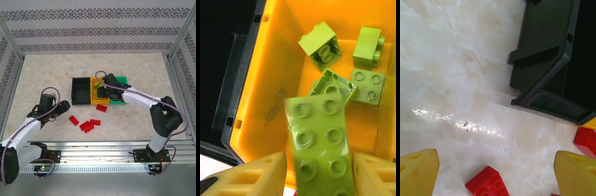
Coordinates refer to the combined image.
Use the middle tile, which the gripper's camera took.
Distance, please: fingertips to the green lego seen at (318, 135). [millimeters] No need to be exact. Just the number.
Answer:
22
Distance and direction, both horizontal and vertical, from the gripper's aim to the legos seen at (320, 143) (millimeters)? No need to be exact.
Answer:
right 0, up 18
